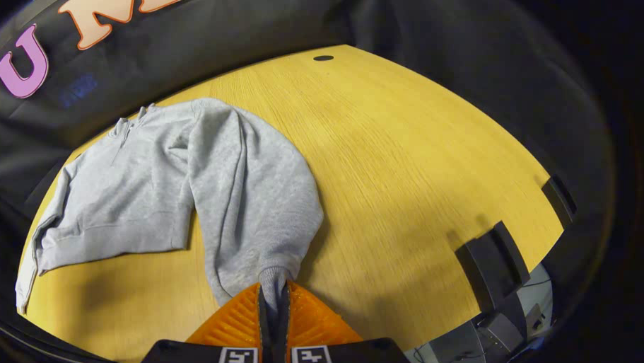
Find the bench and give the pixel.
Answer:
(414, 164)

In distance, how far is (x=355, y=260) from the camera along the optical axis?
0.183 meters

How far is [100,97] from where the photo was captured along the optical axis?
16.08 inches

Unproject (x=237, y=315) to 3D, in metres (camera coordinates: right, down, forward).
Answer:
(-0.039, 0.077, 0.090)

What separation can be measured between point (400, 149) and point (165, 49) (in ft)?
2.204

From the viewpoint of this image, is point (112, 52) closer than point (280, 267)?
No

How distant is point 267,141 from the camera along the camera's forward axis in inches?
11.00

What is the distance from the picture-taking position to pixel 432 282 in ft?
0.525

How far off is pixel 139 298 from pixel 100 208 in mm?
201

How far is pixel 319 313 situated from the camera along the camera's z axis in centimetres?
10.1

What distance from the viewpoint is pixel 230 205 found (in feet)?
0.701

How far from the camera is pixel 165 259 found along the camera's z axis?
192mm

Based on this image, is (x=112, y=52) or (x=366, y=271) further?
(x=112, y=52)

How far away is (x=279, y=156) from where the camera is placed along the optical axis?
0.260m

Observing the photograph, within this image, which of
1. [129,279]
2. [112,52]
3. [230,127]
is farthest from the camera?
[112,52]

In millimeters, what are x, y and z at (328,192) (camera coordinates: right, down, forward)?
(7, 12, 236)

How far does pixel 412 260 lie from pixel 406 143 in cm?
16.3

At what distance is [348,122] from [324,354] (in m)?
0.308
